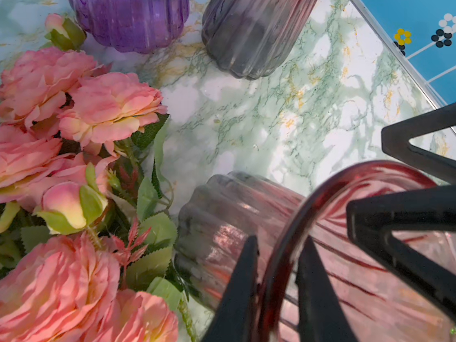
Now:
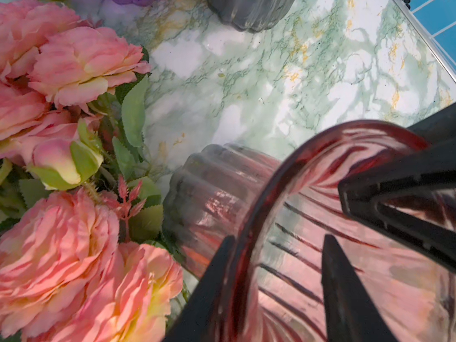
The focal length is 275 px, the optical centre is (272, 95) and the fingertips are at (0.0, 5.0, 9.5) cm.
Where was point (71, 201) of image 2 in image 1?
[72, 247]
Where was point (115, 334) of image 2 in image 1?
out of view
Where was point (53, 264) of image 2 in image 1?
[52, 313]
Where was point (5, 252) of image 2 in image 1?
[1, 302]
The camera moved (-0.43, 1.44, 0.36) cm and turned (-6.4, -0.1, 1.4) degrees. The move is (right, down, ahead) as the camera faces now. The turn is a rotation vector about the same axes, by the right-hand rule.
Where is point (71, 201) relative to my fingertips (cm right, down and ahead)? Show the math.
In image 1: (72, 247)
Lens distortion: small, but non-square pixels can throw off triangulation
Depth ≈ 16.3 cm
Right of the camera ≈ -12.0 cm
Down from the camera ≈ 6.0 cm
From the fingertips = (right, down, depth) − fingertips = (-12.0, 6.0, 16.3) − (0.0, 5.0, 9.5) = (-12.0, 1.0, 6.8) cm
Between the fingers? no
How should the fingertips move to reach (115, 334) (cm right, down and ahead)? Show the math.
In image 1: out of view, so can't triangulate
Depth ≈ 13.7 cm
Right of the camera ≈ -7.9 cm
Down from the camera ≈ 11.2 cm
From the fingertips = (right, down, depth) − fingertips = (-7.9, 11.2, 13.7) − (0.0, 5.0, 9.5) = (-7.9, 6.2, 4.2) cm
Between the fingers? no
